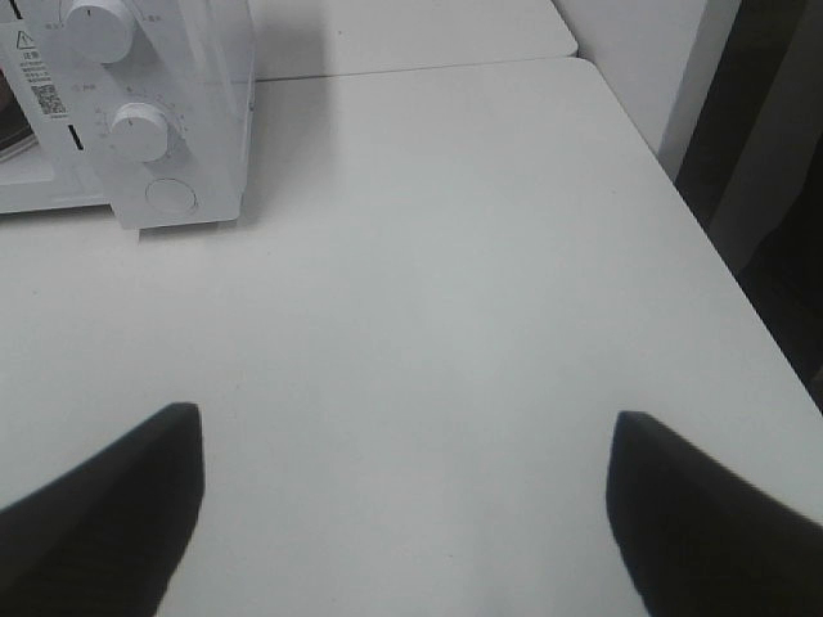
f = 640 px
Q: By how much, and which way, is the round button at (x=100, y=26) off to the side of the gripper (meters)?
A: Left by 0.174 meters.
Q: How far forward of the tool tip is the round button at (x=100, y=26), along the tool axis (meters)?
A: 0.308 meters.
